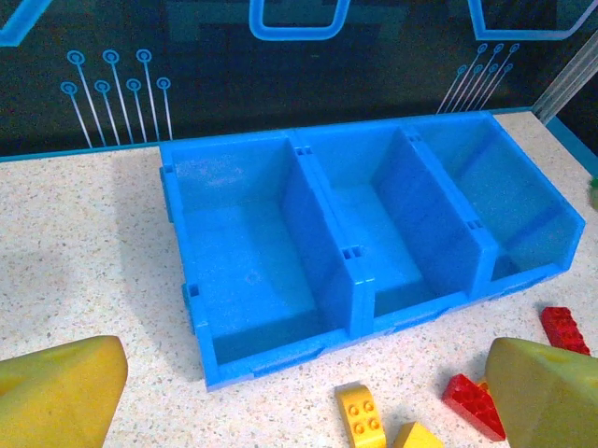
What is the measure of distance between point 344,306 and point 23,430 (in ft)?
1.013

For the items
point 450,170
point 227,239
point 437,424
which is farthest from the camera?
point 450,170

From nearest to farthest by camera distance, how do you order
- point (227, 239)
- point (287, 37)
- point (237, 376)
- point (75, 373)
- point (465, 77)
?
point (75, 373) < point (237, 376) < point (227, 239) < point (287, 37) < point (465, 77)

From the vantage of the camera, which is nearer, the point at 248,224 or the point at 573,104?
the point at 248,224

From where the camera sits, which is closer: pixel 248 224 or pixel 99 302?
pixel 99 302

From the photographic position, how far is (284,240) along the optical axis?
1.537ft

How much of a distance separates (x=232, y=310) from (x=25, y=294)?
0.216 metres

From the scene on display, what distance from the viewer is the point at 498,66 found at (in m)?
0.666

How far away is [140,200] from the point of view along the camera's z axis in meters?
0.468

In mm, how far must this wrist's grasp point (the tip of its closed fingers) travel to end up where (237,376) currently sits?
253

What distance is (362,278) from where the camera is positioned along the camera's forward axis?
1.081 ft

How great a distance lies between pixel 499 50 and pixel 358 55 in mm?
283

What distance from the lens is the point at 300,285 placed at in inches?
17.21

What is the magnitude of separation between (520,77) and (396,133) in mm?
431

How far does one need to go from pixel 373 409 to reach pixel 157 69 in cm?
46.8

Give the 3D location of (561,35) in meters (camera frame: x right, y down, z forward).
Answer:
(0.476, -0.341, 0.654)

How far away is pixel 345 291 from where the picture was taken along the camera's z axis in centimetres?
34.7

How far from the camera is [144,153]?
51.2 cm

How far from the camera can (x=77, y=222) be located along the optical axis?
434 millimetres

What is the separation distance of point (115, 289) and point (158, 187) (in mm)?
150

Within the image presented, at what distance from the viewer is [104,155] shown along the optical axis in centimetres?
49.7

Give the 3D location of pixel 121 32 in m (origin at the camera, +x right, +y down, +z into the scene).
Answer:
(-0.202, -0.219, 0.412)

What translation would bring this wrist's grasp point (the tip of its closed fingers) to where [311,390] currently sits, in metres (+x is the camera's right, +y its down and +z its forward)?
(0.012, 0.139, 0.283)

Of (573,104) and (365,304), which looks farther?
(573,104)

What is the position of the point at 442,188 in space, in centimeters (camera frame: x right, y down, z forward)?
(16.5, -4.1, 41.7)

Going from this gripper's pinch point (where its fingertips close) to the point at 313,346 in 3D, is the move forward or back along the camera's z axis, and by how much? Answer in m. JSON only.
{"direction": "forward", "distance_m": 0.252}

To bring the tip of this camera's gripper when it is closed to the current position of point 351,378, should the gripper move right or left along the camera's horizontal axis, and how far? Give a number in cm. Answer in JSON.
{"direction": "right", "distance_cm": 5.6}
